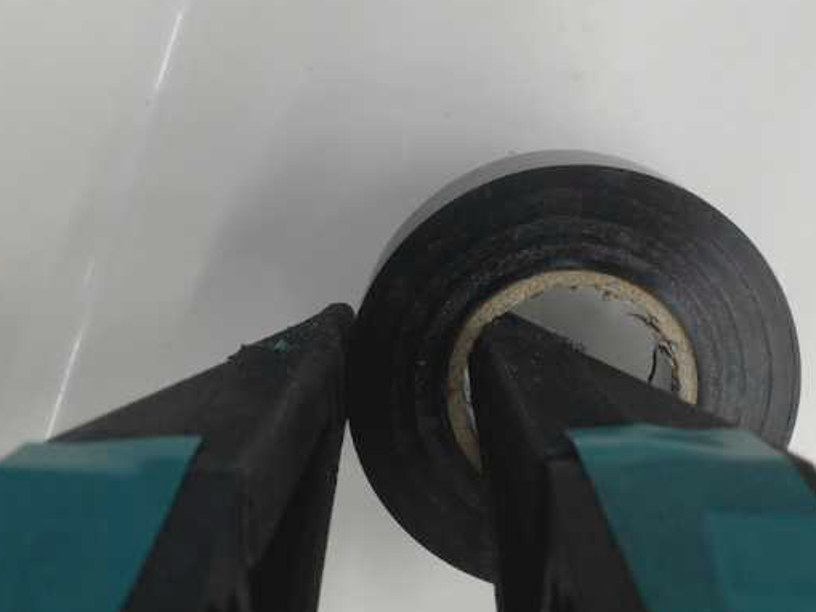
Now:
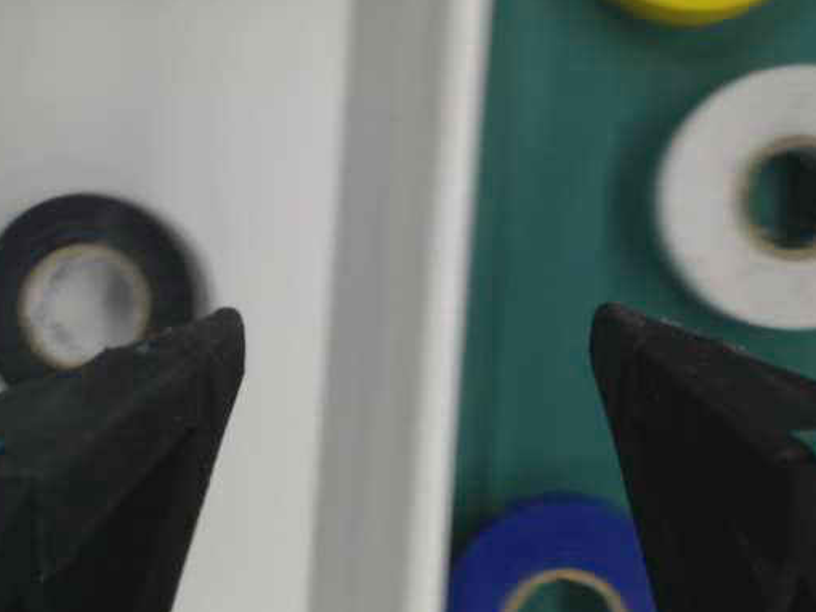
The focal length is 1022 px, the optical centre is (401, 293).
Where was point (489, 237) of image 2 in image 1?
out of view
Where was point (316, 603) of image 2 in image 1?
out of view
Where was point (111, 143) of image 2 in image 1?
[708, 62]
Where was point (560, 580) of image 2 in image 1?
out of view
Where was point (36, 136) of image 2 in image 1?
[578, 7]
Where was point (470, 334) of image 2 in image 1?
out of view
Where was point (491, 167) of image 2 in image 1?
out of view
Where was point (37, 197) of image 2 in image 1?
[547, 116]
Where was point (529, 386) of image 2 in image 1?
out of view
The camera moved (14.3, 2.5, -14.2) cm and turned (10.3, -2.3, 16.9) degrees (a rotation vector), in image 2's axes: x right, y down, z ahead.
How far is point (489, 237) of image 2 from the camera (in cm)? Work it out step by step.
Match in image 1: out of view, so can't triangulate
Estimated depth ≈ 31.8 cm
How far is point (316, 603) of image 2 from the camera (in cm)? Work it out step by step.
Match in image 1: out of view, so can't triangulate
Estimated depth ≈ 32.0 cm
